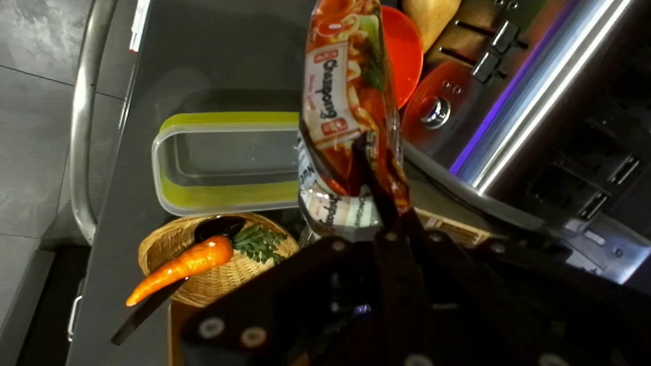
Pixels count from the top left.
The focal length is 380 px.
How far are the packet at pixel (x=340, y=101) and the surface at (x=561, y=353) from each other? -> 111 mm
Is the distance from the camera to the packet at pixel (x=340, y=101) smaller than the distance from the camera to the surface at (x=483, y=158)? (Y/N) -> Y
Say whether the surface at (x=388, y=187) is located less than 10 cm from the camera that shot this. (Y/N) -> N
